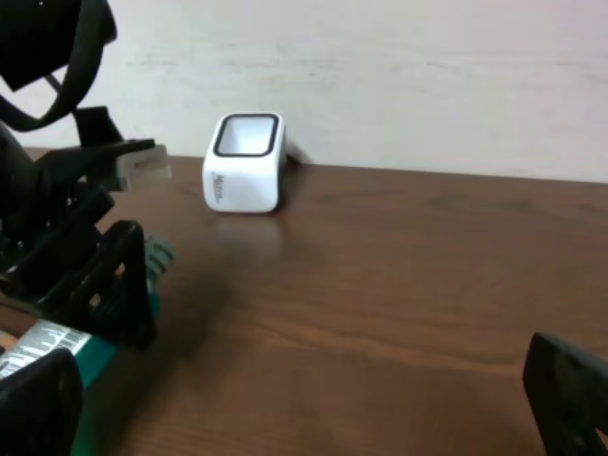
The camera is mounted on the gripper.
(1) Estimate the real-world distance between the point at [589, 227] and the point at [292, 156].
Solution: 372 mm
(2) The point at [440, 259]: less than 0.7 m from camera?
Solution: yes
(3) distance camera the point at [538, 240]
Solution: 443 mm
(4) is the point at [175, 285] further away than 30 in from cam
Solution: no
